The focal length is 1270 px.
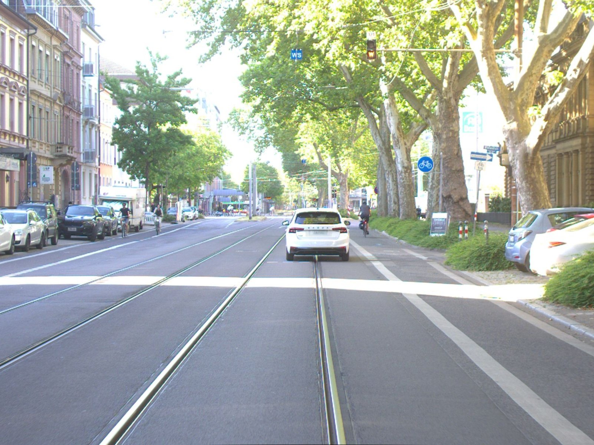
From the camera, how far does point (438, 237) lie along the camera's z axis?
4541 centimetres

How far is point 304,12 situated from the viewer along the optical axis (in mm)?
50331

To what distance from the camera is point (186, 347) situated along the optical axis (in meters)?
13.4

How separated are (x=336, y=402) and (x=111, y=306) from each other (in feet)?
31.3

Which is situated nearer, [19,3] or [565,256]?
[565,256]

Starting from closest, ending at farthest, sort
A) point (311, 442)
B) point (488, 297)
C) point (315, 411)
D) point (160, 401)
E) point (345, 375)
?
1. point (311, 442)
2. point (315, 411)
3. point (160, 401)
4. point (345, 375)
5. point (488, 297)

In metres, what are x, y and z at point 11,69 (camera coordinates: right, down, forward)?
(-15.63, -8.35, 69.80)

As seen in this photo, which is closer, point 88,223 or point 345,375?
point 345,375

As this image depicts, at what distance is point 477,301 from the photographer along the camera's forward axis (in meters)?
21.5

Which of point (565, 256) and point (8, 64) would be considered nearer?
point (565, 256)

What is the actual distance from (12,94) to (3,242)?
32661mm

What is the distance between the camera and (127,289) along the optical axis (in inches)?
886

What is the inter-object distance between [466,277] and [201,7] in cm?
2464

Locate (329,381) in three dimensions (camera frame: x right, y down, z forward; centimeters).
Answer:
(28, 137, 1102)

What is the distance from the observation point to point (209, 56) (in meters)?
50.9

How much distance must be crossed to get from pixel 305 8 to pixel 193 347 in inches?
1494

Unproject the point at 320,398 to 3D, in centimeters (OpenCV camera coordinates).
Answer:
(19, 139, 1012)

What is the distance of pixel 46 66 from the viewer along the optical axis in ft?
260

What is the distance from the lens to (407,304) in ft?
65.3

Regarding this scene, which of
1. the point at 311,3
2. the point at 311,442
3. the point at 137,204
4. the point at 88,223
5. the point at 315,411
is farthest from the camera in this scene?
the point at 137,204

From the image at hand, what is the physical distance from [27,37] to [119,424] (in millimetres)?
67768

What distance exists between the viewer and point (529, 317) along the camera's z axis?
60.9ft

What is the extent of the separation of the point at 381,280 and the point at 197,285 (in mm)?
4265
